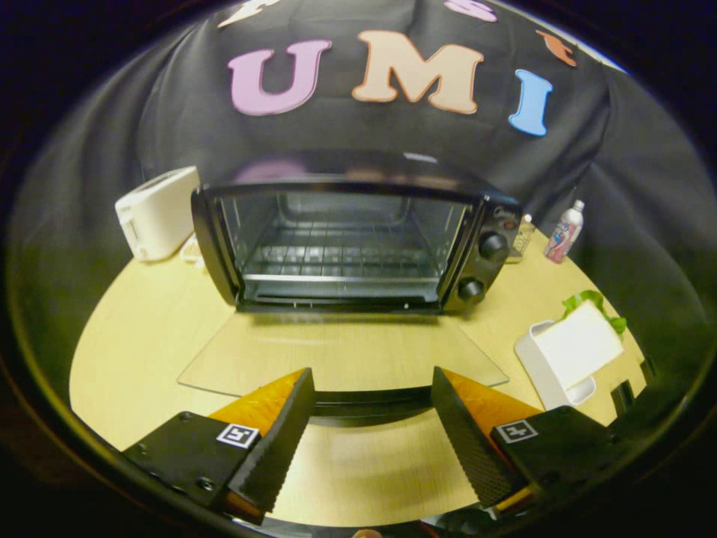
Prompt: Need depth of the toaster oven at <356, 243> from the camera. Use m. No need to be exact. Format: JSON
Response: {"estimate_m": 0.37}

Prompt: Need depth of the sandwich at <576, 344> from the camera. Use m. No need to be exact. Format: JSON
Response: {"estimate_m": 0.20}

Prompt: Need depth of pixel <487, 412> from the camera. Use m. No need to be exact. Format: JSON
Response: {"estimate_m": 0.08}

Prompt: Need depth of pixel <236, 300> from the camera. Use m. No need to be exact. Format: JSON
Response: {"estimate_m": 0.27}

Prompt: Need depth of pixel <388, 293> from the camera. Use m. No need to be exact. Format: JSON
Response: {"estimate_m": 0.29}

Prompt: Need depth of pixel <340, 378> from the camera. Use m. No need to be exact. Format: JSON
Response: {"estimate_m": 0.23}

